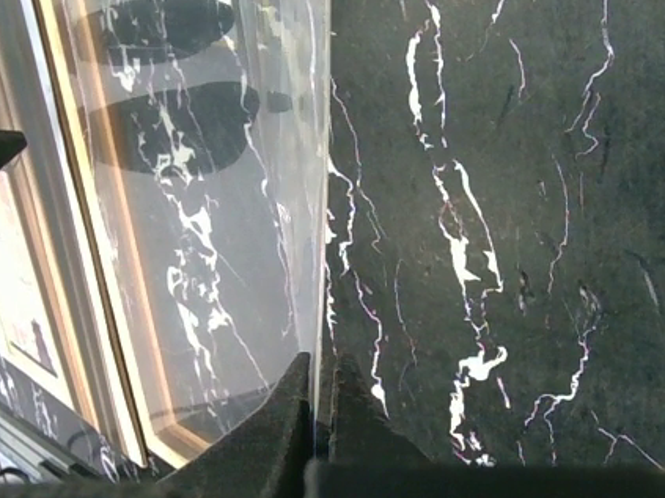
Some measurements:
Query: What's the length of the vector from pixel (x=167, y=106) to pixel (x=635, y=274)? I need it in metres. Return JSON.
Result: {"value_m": 0.228}
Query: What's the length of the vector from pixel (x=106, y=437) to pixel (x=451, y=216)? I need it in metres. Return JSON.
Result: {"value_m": 0.408}
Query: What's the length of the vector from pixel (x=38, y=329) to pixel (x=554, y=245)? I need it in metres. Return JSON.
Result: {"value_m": 0.486}
